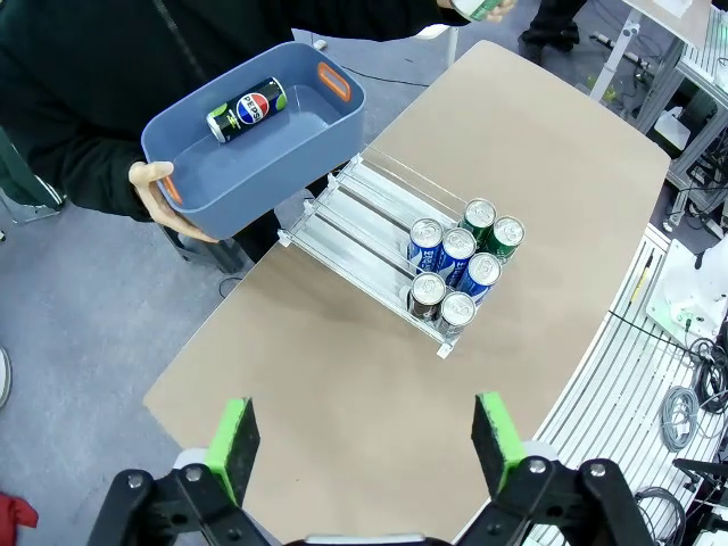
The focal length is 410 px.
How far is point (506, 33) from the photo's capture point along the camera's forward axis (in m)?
2.167

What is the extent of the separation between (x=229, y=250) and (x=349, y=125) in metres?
1.214

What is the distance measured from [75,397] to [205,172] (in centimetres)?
166.7

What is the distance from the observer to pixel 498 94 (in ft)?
2.877

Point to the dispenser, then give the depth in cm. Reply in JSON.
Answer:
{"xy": [361, 213], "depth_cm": 78.2}

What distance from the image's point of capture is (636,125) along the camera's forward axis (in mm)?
1684

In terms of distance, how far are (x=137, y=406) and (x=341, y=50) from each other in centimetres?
216.8

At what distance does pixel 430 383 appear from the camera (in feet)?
2.217

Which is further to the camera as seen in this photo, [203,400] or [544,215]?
[544,215]

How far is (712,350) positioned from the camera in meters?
0.737

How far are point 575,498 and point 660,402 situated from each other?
37.07 inches

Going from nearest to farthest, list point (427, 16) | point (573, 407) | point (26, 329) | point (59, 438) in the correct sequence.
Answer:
point (427, 16) < point (573, 407) < point (59, 438) < point (26, 329)

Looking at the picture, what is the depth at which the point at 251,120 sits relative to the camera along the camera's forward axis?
0.574 meters

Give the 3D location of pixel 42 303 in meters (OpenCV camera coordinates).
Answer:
(-1.751, 0.152, 1.714)

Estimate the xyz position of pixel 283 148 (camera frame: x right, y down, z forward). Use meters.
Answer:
(-0.125, -0.192, 0.592)

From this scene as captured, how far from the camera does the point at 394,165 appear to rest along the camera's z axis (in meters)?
0.819

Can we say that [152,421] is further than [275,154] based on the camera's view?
Yes

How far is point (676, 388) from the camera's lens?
0.741 meters
